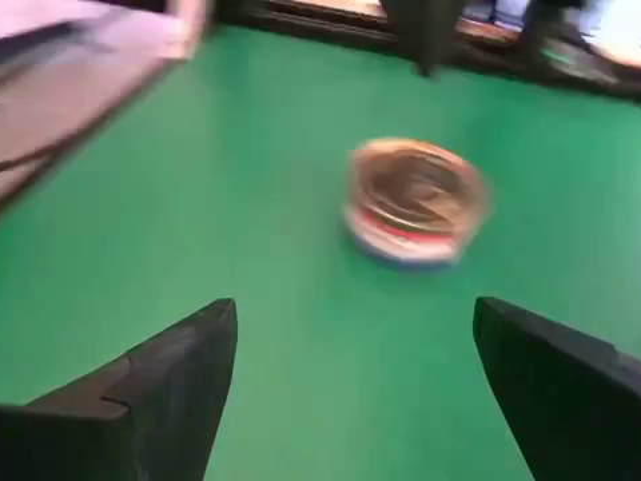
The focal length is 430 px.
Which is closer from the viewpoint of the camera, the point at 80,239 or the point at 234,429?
the point at 234,429

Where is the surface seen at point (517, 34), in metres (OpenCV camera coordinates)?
(0.222, -0.233, 0.486)

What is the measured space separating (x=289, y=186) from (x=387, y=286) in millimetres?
111

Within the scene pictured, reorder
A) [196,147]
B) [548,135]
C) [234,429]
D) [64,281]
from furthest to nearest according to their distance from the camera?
[548,135] > [196,147] > [64,281] > [234,429]

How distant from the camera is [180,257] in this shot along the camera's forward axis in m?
0.267

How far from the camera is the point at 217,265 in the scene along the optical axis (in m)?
0.266

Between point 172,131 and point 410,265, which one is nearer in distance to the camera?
point 410,265

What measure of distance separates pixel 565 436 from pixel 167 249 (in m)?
0.242

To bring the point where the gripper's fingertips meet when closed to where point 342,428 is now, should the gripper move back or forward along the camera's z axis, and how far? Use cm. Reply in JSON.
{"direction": "forward", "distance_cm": 9.6}

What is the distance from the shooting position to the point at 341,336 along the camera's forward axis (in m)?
0.239

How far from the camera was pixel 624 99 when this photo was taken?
0.490 m

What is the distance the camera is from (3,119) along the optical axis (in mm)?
351

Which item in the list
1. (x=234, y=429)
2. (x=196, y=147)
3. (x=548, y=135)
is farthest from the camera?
(x=548, y=135)

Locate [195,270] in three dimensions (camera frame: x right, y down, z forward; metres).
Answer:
(-0.076, 0.018, 0.262)

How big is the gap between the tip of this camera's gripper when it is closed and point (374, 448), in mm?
120

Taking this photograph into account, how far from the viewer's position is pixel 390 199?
0.261 meters

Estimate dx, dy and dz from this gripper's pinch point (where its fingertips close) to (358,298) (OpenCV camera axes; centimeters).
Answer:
(1.3, 1.6, 15.0)

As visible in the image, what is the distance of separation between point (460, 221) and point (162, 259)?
18.2 centimetres

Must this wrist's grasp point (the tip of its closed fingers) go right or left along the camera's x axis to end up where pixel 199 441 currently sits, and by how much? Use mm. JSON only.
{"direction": "left", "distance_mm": 33}

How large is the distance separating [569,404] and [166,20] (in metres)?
0.589

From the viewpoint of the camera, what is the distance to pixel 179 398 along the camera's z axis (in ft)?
0.239

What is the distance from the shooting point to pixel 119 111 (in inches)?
14.73

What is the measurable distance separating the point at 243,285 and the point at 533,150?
0.295m

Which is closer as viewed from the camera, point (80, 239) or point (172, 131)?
point (80, 239)

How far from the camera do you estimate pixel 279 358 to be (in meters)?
0.226

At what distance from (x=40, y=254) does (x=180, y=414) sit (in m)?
0.236

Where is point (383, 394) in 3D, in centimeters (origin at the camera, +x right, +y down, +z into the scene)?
(3.2, 7.8, 21.8)
